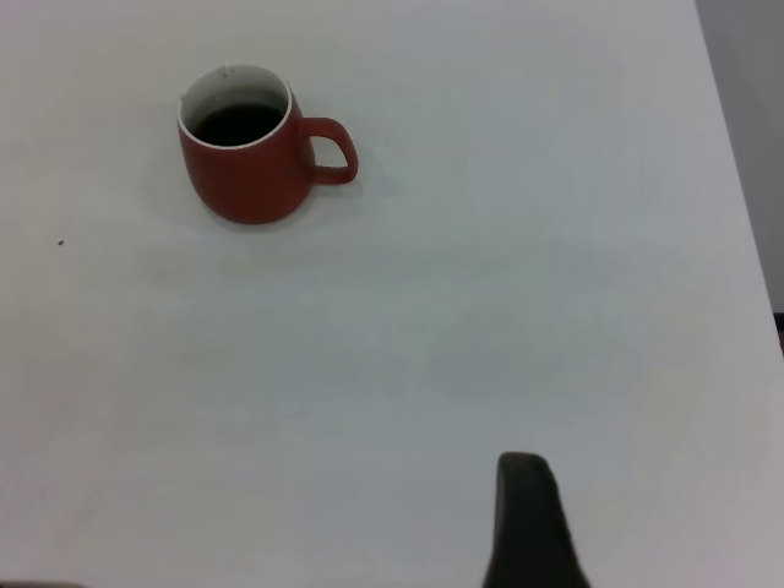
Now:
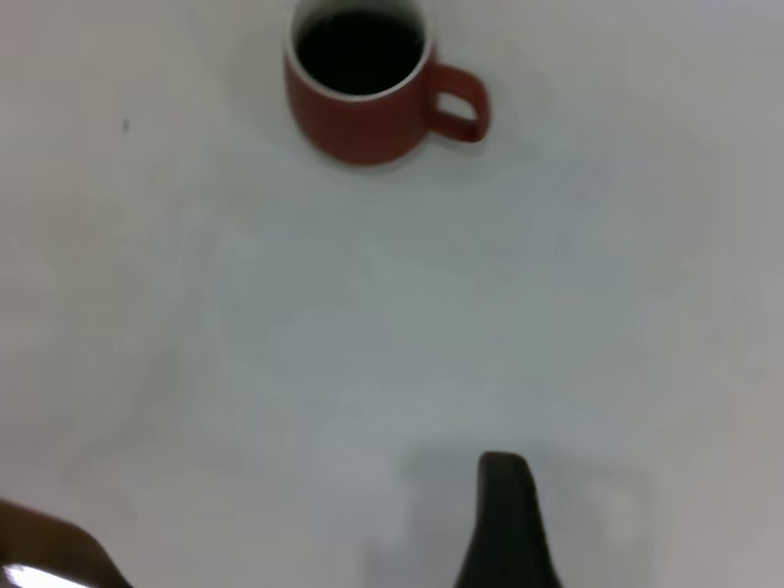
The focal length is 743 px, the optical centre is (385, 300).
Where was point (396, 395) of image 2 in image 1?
[338, 392]
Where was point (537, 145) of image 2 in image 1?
[402, 180]
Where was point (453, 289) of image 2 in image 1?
[365, 298]
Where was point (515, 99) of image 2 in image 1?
[375, 154]
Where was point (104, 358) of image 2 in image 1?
[69, 429]
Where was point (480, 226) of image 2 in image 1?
[374, 246]
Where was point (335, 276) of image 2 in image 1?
[262, 313]
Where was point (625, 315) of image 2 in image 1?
[511, 283]
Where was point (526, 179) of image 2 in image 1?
[401, 205]
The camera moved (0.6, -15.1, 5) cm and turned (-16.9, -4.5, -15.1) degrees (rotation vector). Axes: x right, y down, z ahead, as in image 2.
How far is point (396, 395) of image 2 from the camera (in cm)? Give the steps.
Same point in image 1: (338, 392)
Lens distortion: small
Without the rotation = (338, 392) rotated by (16.9, 4.5, 15.1) degrees = (403, 166)
Shift in y = 166 − 395 = -229 px
Pixels from centre = 166 − 300 = -134 px
Depth = (focal length × move down − pixels from centre × move ahead) ÷ shift = (743 × (-15.1) − (-134) × 5) ÷ (-229) = (-11219.3 − (-670)) ÷ (-229) = -10549.3 ÷ (-229) = 46.1 cm
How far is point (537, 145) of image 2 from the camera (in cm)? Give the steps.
Same point in image 1: (402, 180)
Lens distortion: small
Without the rotation = (402, 180) rotated by (16.9, 4.5, 15.1) degrees = (530, -45)
Shift in y = -45 − 145 = -190 px
Pixels from centre = -45 − 300 = -345 px
Depth = (focal length × move down − pixels from centre × move ahead) ÷ shift = (743 × (-15.1) − (-345) × 5) ÷ (-190) = (-11219.3 − (-1725)) ÷ (-190) = -9494.3 ÷ (-190) = 50.0 cm
